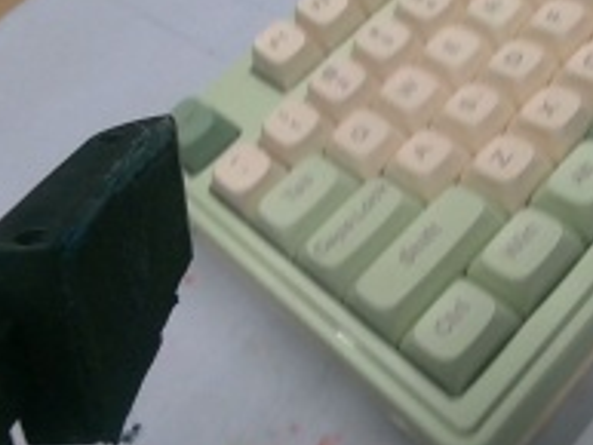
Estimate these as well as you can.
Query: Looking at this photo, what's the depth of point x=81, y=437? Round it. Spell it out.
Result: eight centimetres
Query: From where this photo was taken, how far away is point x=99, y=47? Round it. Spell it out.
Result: thirty-two centimetres
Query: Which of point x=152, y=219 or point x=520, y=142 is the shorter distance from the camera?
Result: point x=152, y=219
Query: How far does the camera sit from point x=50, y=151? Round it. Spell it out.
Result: twenty-nine centimetres
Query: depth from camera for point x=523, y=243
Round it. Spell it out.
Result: fourteen centimetres
